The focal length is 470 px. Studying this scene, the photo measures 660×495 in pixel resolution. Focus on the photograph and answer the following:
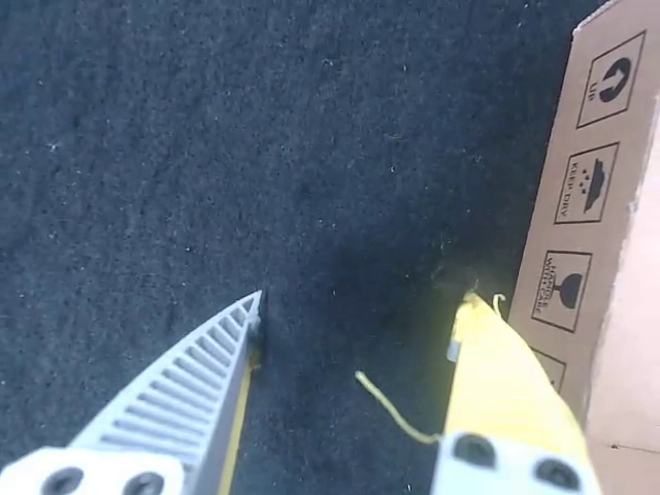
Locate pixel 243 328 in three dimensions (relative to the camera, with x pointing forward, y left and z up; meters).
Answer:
(0.119, 0.019, -0.022)

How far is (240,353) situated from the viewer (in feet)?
0.362

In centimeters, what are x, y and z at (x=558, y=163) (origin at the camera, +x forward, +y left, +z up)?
(15.5, -7.9, 2.5)

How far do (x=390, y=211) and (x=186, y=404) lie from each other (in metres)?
0.098

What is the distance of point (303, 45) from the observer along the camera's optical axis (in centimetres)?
16.1

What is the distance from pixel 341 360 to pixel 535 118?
0.109 m

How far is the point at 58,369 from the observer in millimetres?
158

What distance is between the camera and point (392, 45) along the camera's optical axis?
163 mm

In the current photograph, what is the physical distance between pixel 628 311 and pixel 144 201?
17.6cm

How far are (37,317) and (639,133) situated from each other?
0.608ft

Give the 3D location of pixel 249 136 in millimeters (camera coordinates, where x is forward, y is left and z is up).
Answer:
(161, 24, 36)

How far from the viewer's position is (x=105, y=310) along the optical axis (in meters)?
0.159

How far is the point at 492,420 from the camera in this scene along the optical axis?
8.9 cm

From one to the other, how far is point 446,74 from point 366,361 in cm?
10.4

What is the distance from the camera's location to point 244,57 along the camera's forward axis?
160mm

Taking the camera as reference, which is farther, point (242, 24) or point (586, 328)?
point (242, 24)

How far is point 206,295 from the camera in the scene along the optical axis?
16.1cm

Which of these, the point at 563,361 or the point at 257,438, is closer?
the point at 563,361

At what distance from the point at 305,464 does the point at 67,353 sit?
0.089 m

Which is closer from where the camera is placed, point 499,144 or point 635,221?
point 635,221

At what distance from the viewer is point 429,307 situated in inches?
6.51
